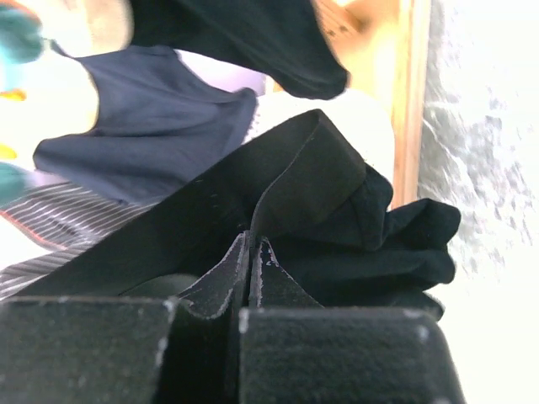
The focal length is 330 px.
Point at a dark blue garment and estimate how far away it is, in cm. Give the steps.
Location: (165, 126)
Endpoints: (114, 198), (178, 61)
Span in pixels = sqrt((178 - 114)^2 + (198 - 61)^2) = 151 px
Physical span: about 16.1 cm
Distance = focal length * physical span / span in pixels = 330 * 16.1 / 151 = 35.2 cm
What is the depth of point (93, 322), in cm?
3.3
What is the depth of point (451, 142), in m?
0.384
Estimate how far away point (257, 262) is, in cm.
10.9
